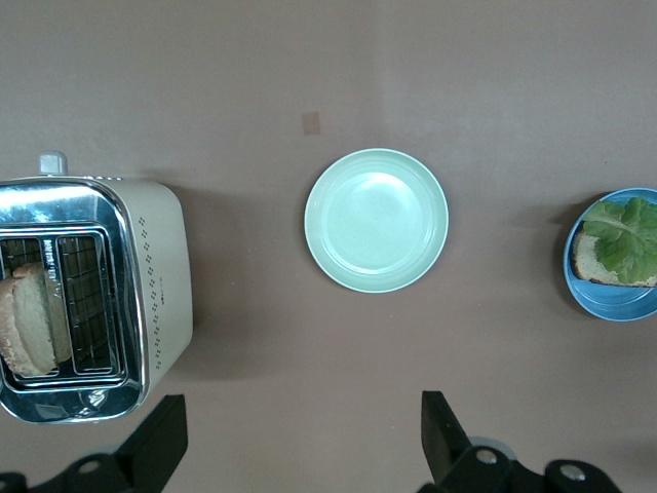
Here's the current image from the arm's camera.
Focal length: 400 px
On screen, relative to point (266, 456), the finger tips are higher.
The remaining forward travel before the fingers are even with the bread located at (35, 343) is 19.7 cm.
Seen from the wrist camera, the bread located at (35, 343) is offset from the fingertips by 26.5 cm left.
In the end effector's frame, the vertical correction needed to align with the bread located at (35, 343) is 4.1 cm down.
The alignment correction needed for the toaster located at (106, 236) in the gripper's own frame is 20.5 cm left and 5.7 cm up.
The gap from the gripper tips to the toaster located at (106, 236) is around 30.4 cm.
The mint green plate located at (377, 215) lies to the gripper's right.
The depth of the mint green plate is 56.4 cm.
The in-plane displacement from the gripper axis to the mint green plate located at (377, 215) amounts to 7.4 cm right and 7.7 cm up.
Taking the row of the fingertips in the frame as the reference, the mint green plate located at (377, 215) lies above it.
